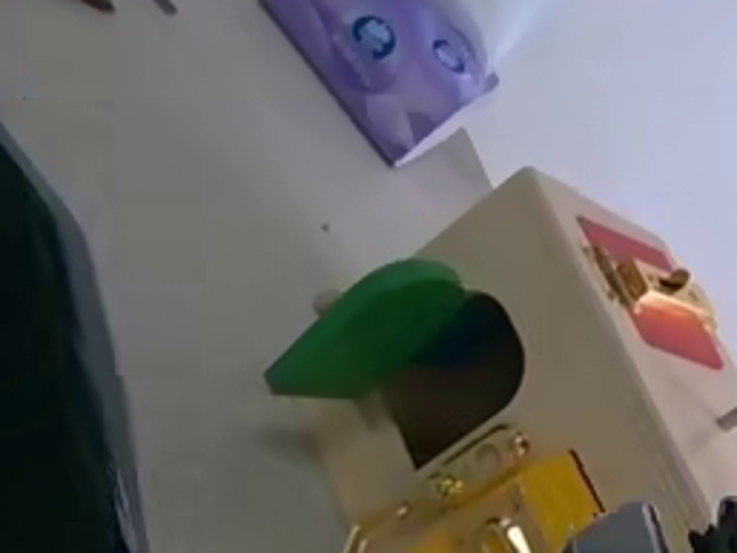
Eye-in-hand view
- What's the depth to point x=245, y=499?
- 36.2 centimetres
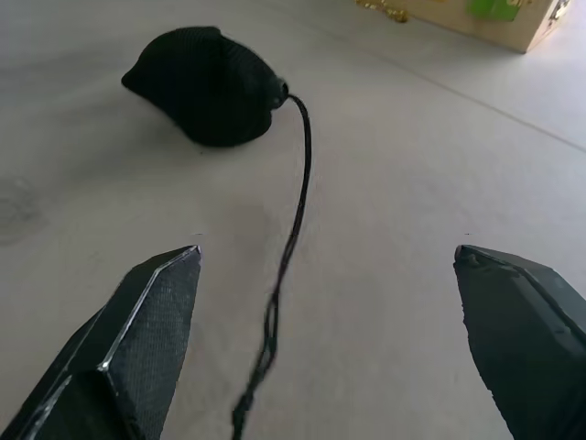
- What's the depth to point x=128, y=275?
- 7.6 centimetres
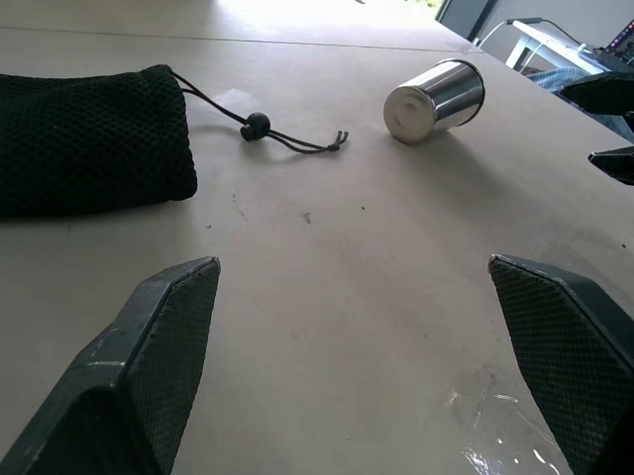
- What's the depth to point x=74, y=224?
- 15.7 centimetres
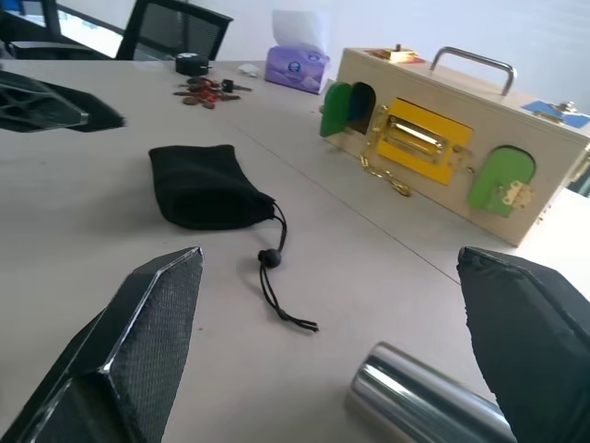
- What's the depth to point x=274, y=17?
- 64.6 centimetres
